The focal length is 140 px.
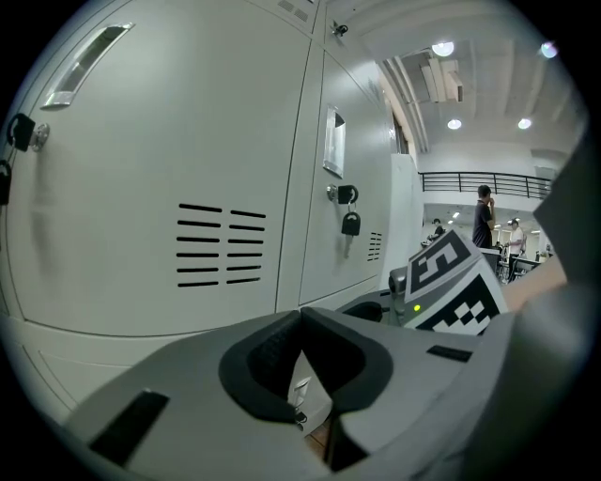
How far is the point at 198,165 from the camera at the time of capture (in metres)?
0.079

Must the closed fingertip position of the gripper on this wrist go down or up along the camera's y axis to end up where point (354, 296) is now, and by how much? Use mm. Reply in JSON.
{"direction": "down", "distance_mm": 59}

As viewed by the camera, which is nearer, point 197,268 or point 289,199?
point 197,268

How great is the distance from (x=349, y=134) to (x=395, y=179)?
0.225 m

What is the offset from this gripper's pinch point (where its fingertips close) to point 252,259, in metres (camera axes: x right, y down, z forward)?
(-0.047, -0.035, 0.004)

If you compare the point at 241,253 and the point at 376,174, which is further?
the point at 376,174

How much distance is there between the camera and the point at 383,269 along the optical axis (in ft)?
1.133

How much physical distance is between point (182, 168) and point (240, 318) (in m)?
0.128

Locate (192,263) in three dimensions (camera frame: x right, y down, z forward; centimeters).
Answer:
(-7.5, 1.8, 8.5)

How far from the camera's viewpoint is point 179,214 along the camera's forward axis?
7.7 cm

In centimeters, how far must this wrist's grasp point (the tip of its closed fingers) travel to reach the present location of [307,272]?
5.0

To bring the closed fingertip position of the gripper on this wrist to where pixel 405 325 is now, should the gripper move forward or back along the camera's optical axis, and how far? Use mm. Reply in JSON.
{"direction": "back", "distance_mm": 44}

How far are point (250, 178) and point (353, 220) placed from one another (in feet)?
0.363

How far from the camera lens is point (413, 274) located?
102mm

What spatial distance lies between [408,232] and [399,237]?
2.5cm

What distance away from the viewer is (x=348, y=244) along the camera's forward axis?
0.210 metres

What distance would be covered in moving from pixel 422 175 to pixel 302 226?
268.67 inches

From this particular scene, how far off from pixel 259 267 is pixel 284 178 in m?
0.084

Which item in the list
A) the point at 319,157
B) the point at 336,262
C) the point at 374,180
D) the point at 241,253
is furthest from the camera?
the point at 374,180

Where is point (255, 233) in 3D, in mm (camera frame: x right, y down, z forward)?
(-36, -3, 114)

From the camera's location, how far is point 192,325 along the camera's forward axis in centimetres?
8.5

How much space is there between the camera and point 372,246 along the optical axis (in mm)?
274

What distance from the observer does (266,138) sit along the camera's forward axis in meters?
0.108

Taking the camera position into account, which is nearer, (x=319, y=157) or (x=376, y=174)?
(x=319, y=157)

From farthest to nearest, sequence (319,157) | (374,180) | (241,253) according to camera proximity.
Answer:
(374,180), (319,157), (241,253)

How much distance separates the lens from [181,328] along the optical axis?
0.260ft

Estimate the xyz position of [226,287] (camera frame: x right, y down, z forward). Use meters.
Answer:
(-0.057, 0.040, 0.102)
